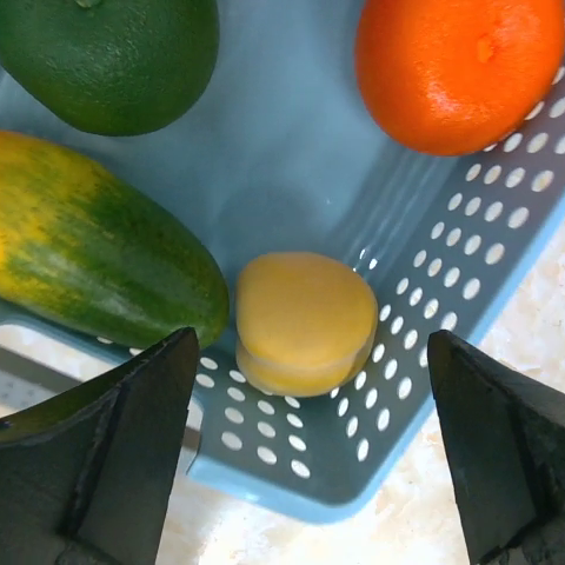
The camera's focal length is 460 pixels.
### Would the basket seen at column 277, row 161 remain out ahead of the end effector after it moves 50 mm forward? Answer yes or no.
yes

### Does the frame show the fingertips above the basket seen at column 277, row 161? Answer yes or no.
no

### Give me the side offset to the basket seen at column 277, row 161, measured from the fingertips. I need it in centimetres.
1.7 cm left

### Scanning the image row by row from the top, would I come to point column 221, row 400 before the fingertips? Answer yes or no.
no

